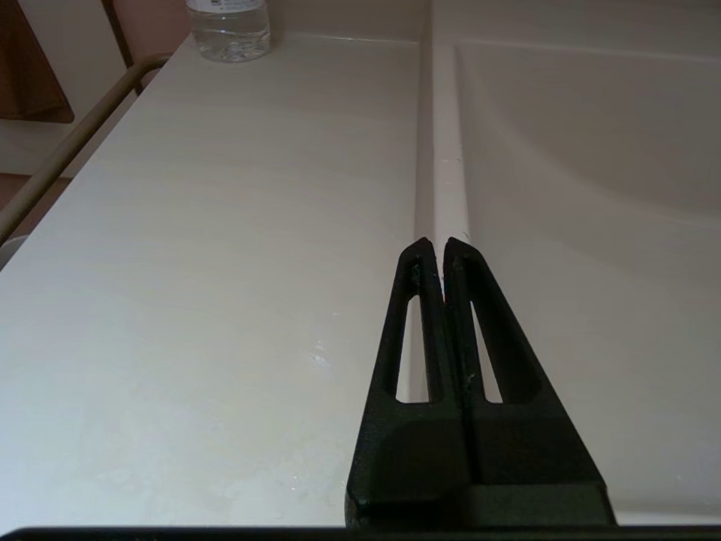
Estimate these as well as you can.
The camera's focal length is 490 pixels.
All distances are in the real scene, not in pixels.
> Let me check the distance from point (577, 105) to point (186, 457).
0.349 m
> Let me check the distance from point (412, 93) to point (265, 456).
0.337 m
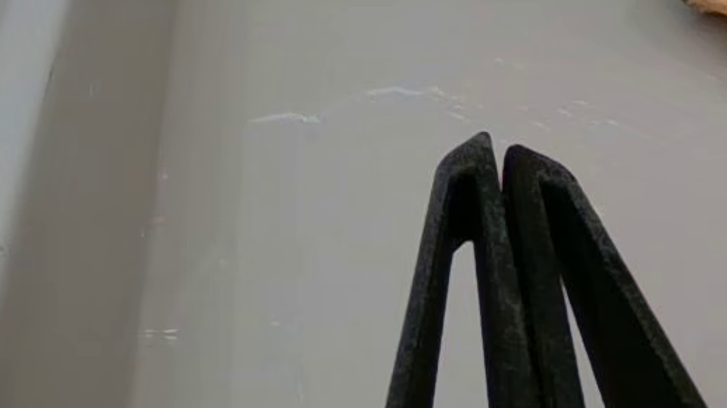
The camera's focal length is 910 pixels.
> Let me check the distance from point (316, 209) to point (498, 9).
0.094 m
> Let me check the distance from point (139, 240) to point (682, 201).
0.142 m
